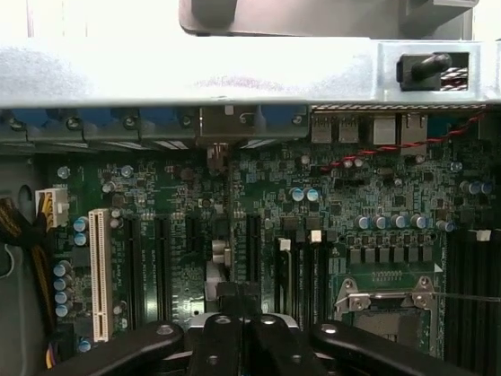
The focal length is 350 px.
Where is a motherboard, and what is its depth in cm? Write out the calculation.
Location: (341, 240)
Endpoints: (54, 237), (448, 243)
Span in pixels = sqrt((448 - 54)^2 + (243 - 237)^2) = 394 px
Actual span ≈ 27.6 cm
Distance = focal length * actual span / span in pixels = 350 * 27.6 / 394 = 24.5 cm
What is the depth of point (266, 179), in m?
0.24
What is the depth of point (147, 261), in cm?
24.0
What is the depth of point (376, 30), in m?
0.26
